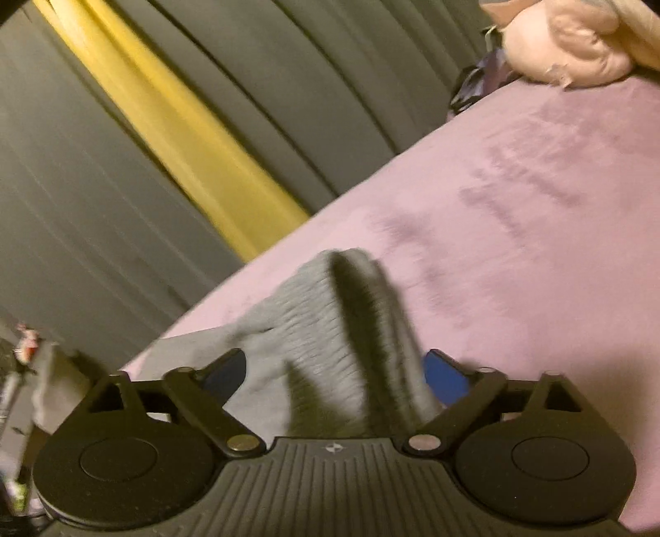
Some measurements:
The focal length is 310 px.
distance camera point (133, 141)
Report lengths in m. It's roughly 0.875 meters from the lens.
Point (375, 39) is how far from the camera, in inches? Its depth is about 33.6 inches.
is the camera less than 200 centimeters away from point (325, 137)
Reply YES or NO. YES.
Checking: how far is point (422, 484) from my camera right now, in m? Depth: 0.046 meters.
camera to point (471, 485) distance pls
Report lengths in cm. Estimated at 4.4 centimeters.
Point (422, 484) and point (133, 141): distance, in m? Best guess: 1.263 meters.
